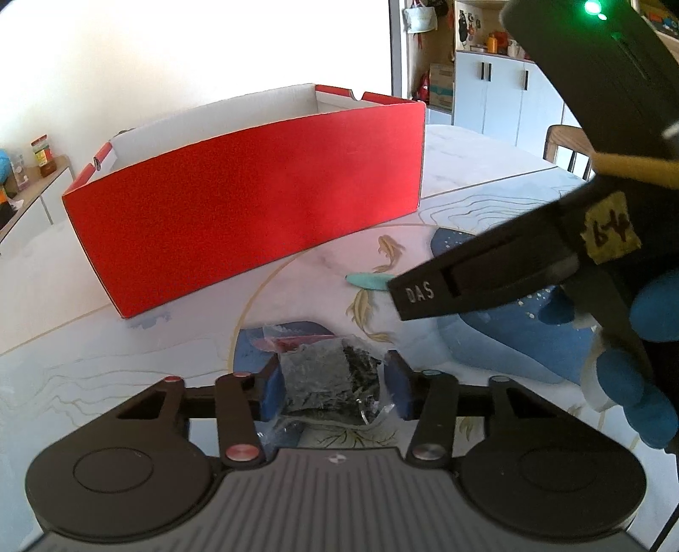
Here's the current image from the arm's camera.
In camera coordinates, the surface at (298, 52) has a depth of 36 in.
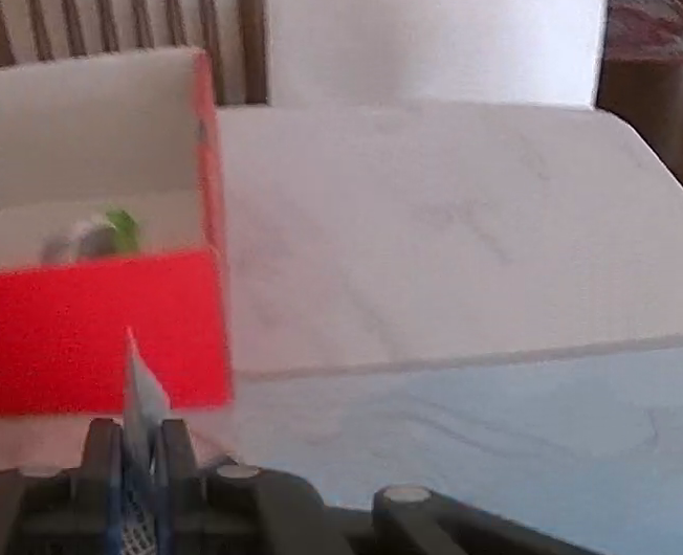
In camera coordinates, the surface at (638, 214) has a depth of 21 in.
